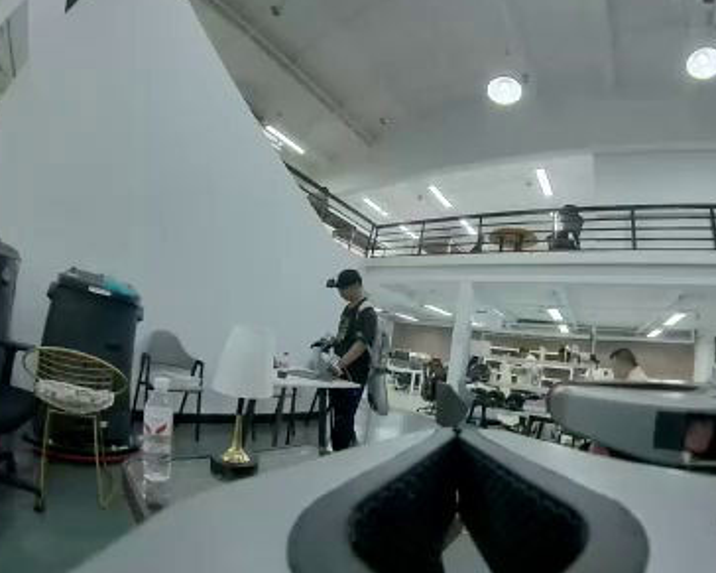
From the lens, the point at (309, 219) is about 3.61 m away.
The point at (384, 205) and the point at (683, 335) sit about 9.92 m from each other.
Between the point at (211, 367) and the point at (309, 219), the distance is 1.92 m.
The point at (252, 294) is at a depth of 3.13 m.
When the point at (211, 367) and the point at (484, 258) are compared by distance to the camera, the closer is the point at (211, 367).
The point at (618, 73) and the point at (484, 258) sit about 4.09 m from each other.
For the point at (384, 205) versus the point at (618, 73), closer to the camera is the point at (618, 73).
